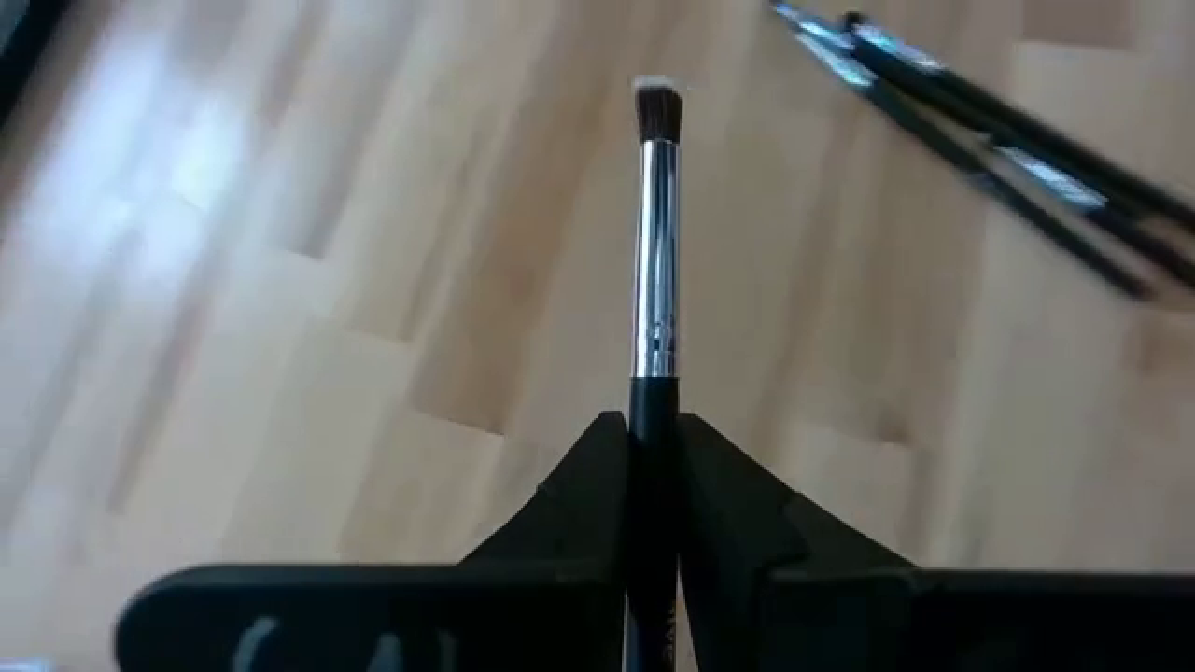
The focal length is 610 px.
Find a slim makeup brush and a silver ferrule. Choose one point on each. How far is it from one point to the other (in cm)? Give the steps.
Slim makeup brush: at (654, 521), depth ≈ 9.0 cm
Silver ferrule: at (658, 241), depth ≈ 9.9 cm
Difference across the image ≈ 4.3 cm
Depth difference = 9.9 - 9.0 = 0.9 cm
Straight-line distance = sqrt(difference across the image^2 + depth difference^2) = sqrt(4.3^2 + 0.9^2) = 4.4 cm
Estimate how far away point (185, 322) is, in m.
0.235
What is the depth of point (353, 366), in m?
0.218
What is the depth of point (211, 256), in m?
0.240
